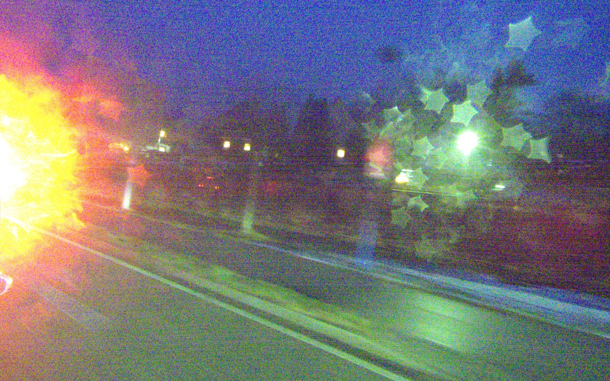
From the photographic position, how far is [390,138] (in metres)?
7.47

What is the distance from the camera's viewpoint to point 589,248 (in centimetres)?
1313

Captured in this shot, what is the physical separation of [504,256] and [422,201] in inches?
162

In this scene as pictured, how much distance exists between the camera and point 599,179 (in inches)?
945

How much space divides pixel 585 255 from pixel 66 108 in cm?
2077

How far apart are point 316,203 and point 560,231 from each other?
11.0m

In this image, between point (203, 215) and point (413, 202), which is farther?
point (203, 215)

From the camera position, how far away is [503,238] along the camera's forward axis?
1412 cm

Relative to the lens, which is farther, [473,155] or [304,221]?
[473,155]

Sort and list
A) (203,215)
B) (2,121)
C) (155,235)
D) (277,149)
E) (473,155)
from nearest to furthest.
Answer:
1. (155,235)
2. (277,149)
3. (203,215)
4. (2,121)
5. (473,155)

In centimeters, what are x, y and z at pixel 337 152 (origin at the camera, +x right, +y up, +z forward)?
(432, 618, 4313)

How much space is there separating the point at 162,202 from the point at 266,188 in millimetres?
7058

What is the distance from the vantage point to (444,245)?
48.4ft

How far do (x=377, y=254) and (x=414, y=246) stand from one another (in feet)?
11.4

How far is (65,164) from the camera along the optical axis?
22.4m

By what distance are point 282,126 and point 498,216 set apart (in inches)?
420

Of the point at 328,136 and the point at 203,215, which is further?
the point at 328,136

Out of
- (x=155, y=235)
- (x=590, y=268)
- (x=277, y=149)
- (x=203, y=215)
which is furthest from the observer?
(x=203, y=215)

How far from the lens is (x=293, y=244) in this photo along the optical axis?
10.8 metres

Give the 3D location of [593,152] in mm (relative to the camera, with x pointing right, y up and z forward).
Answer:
(61818, 9737, 67593)

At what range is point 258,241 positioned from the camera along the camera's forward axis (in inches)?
395

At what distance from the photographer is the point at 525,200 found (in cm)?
1421

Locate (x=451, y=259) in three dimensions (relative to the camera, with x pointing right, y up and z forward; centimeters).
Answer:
(673, -271, 1449)
